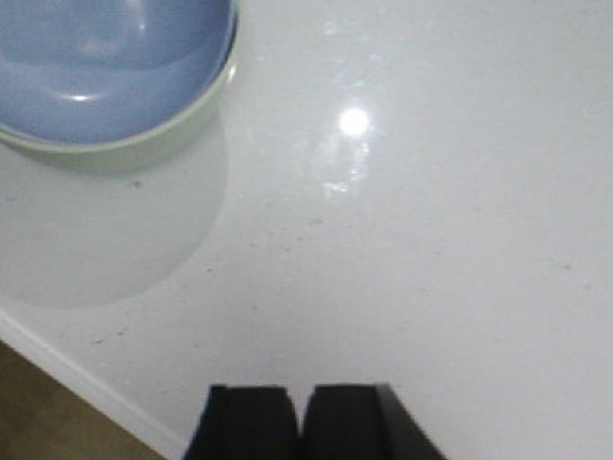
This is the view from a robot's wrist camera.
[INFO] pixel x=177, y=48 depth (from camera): 35.1 centimetres
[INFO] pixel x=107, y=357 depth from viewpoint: 31.4 centimetres
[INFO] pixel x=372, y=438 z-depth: 9.9 centimetres
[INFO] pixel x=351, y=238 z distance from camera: 34.3 centimetres
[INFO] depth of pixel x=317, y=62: 38.3 centimetres
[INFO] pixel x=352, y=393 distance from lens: 10.9 centimetres
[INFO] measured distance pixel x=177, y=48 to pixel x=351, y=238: 12.5 centimetres
